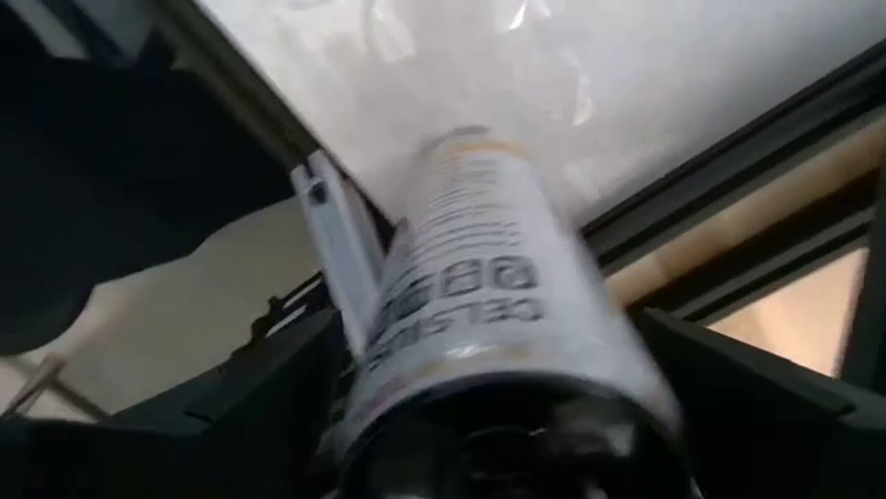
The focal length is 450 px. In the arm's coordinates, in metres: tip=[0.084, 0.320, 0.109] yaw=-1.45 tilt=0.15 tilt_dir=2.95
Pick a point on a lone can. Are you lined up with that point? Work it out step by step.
Lone can: at (476, 319)
Where the gripper would land: (485, 174)
Gap right in the picture ~ -0.005 m
Gap up in the picture ~ 0.024 m, ignoring height (the point only appears below the landing spot because of the viewpoint)
Picture right, in the arm's axes = (cos(yaw), sin(yaw)) = (cos(-1.45), sin(-1.45)) = (0.121, -0.993)
Picture up, in the arm's axes = (-sin(yaw), cos(yaw)) = (0.993, 0.121)
Move = gap right * picture right + gap up * picture up = -0.005 * (0.121, -0.993) + 0.024 * (0.993, 0.121) = (0.023, 0.008) m
Goal = tip + move = (0.084, 0.320) + (0.023, 0.008) = (0.107, 0.328) m
Length of the move = sqrt(0.023**2 + 0.008**2) = 0.024 m
Lined up (within 0.02 m)? 0.024 >= 0.02, so no
